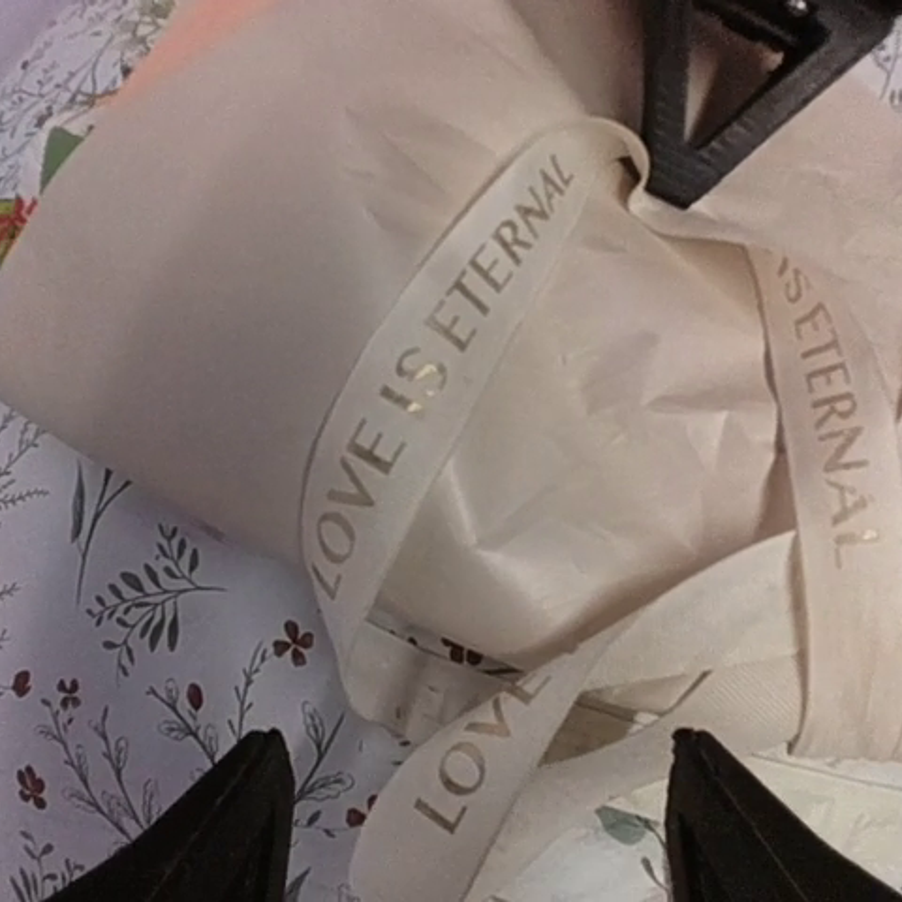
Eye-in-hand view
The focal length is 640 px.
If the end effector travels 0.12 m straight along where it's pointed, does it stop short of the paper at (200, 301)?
no

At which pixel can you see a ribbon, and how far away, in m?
(425, 376), 0.121 m

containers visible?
no

